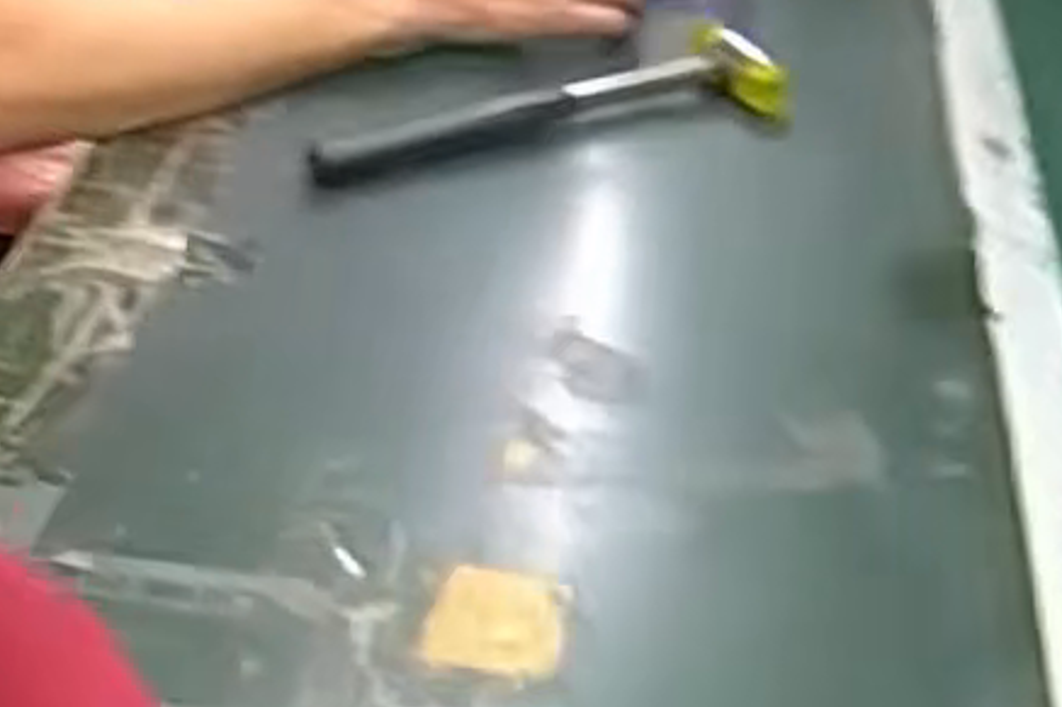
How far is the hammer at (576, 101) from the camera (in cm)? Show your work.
Opposite edges: (309, 151), (790, 77)
Physical size across the view ≈ 22.6 cm
Size in the image = √((790 - 309)² + (151 - 77)²) = 487 px
Focal length ≈ 1580 px
Depth = focal length · physical size / size in the image = 1580 · 22.6 / 487 = 73.3 cm
